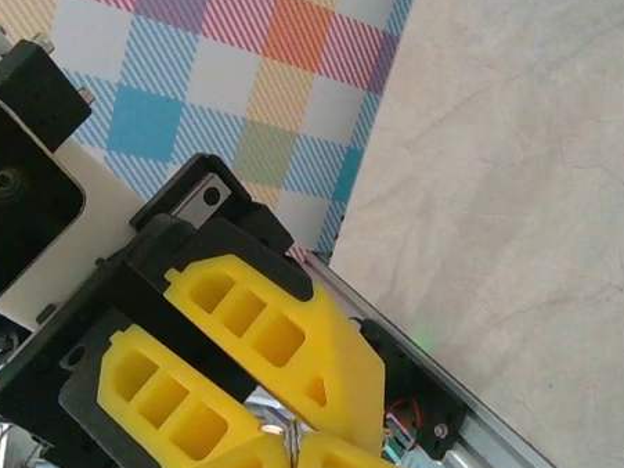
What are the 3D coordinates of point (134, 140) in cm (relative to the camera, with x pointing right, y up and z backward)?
(-23.8, 12.5, -72.4)

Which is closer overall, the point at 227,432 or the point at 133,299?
the point at 227,432

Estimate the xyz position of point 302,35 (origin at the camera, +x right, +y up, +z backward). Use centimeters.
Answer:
(-1.4, 27.8, -77.3)

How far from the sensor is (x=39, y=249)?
13.9 cm

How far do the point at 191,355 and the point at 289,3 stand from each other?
0.682 meters

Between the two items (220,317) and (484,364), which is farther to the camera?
(484,364)

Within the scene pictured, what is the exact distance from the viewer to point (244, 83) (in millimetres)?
760

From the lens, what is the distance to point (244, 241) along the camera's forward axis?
0.141 meters

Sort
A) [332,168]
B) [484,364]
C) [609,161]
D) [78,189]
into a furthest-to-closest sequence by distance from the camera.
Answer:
[332,168], [484,364], [609,161], [78,189]

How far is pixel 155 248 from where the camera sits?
148mm

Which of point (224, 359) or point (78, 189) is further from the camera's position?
point (224, 359)

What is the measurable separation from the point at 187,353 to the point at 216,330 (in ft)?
0.153

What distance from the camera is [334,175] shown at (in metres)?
0.861

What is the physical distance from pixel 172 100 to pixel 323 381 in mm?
677

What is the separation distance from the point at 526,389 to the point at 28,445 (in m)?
0.848

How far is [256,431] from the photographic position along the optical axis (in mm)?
111

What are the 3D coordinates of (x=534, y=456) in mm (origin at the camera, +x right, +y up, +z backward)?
(187, -187, -457)

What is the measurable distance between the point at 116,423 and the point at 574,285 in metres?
0.425

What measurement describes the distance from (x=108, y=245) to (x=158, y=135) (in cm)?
58.5

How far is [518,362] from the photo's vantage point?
0.490 meters

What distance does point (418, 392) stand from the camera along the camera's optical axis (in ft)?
1.903

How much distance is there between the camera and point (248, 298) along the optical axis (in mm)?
132

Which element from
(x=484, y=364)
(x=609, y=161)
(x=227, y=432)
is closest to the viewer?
(x=227, y=432)
